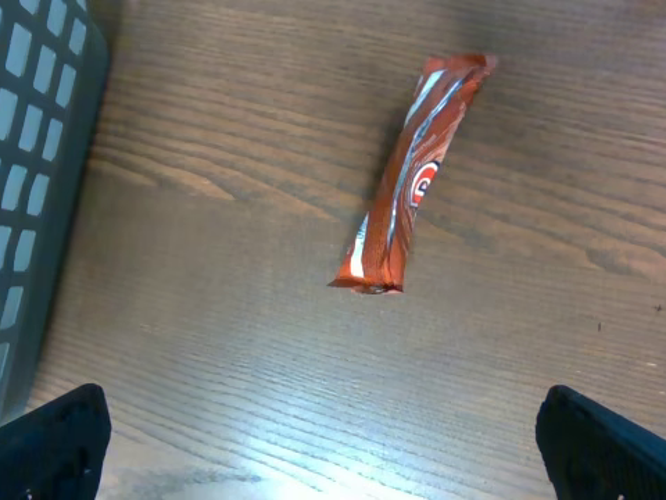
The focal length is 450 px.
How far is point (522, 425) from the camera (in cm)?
29.1
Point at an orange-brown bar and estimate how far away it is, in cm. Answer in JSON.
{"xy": [371, 270], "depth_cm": 26.8}
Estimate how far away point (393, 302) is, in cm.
30.8
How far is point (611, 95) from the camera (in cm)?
30.3
